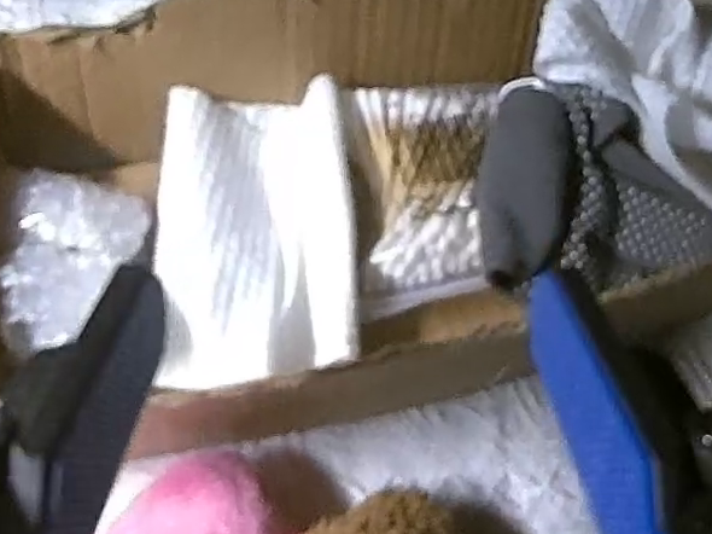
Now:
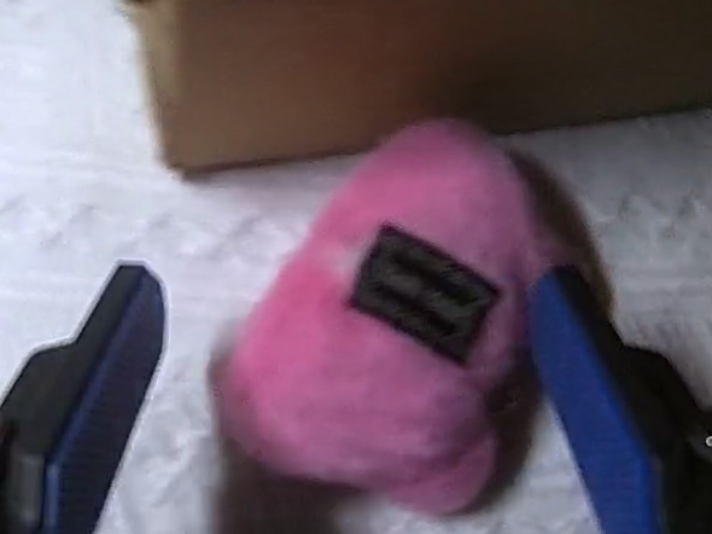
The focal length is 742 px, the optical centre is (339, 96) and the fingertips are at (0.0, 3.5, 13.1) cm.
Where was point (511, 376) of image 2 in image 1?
out of view
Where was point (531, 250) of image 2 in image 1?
out of view
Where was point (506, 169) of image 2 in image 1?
[251, 499]
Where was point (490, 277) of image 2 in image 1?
out of view
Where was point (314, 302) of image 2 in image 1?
out of view
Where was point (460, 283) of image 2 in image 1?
out of view
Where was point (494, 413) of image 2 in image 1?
out of view
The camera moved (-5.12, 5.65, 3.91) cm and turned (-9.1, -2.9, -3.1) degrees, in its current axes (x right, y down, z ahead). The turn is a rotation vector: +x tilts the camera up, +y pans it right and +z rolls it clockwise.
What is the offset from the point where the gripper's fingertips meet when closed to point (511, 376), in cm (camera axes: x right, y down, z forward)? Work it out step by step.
Same point in image 1: out of view, so can't triangulate
Depth by eye: about 12.6 cm
Right of the camera: about 3.1 cm
Down from the camera: about 5.1 cm
Offset = (right, down, depth) - fingertips = (3.1, 5.1, 12.6) - (0.0, 3.5, 13.1) = (3.1, 1.6, -0.5) cm
Between the fingers? maybe
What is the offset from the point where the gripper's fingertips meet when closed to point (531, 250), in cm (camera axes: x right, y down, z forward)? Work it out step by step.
Same point in image 1: out of view, so can't triangulate
Depth by eye: about 12.9 cm
Right of the camera: about 3.5 cm
Down from the camera: about 2.8 cm
Offset = (right, down, depth) - fingertips = (3.5, 2.8, 12.9) - (0.0, 3.5, 13.1) = (3.5, -0.7, -0.2) cm
Between the fingers? maybe
